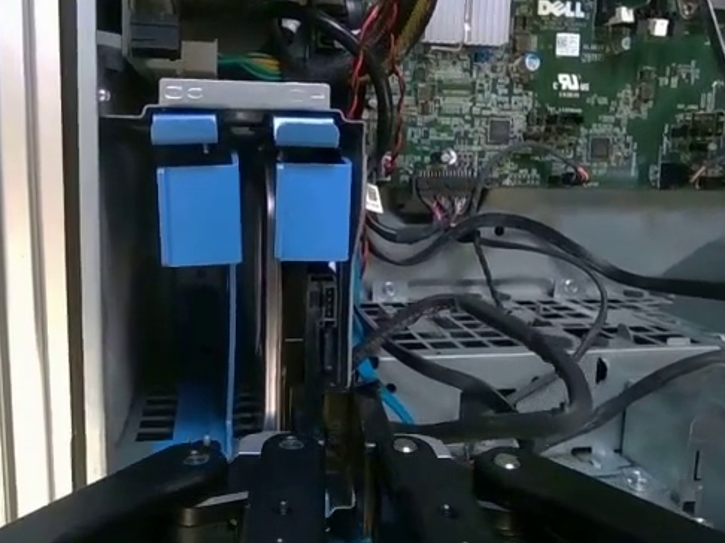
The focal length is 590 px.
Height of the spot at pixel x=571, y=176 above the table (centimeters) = 1.8
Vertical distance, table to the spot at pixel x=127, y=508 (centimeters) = 21.4
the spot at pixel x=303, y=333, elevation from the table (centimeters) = 14.3
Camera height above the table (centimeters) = 30.3
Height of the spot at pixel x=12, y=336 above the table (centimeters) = 0.0
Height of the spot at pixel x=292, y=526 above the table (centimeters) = 22.5
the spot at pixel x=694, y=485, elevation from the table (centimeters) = 13.1
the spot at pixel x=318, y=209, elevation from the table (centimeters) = 14.9
